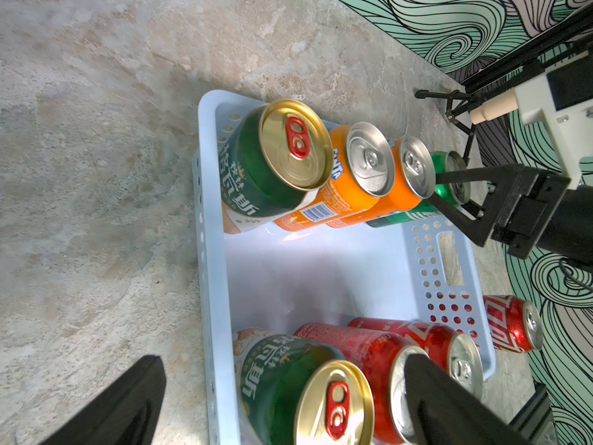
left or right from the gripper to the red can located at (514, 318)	right
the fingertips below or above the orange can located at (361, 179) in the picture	below
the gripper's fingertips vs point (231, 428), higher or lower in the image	higher
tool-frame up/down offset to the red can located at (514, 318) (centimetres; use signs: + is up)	-14.5
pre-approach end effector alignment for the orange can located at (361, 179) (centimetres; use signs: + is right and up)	[5.6, 3.3]
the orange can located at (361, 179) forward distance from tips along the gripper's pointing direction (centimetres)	11.2
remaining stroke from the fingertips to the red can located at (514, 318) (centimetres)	16.1
